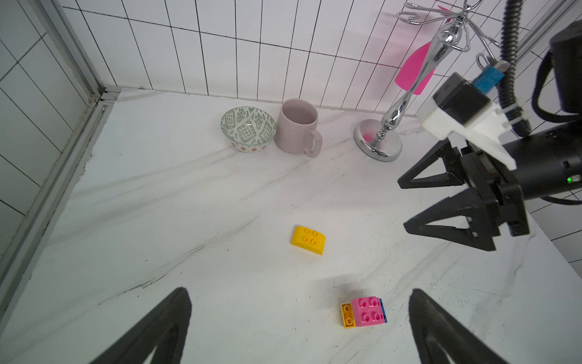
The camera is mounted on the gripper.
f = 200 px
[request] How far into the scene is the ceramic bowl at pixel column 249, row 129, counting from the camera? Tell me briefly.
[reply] The camera is 48.9 cm from the ceramic bowl at pixel column 249, row 129.
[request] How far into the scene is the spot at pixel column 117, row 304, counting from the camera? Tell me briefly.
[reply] The camera is 27.9 cm from the spot at pixel column 117, row 304.
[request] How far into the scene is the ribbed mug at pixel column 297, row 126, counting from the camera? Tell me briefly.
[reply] The camera is 44.3 cm from the ribbed mug at pixel column 297, row 126.
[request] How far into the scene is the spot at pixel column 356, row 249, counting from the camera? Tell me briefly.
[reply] The camera is 40.8 cm from the spot at pixel column 356, row 249.
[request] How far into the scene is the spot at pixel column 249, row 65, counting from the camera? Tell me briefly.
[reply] The camera is 53.3 cm from the spot at pixel column 249, row 65.
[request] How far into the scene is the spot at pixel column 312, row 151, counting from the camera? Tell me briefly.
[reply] The camera is 47.4 cm from the spot at pixel column 312, row 151.
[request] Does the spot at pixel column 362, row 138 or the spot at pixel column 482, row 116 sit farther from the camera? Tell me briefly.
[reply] The spot at pixel column 362, row 138 is deeper.
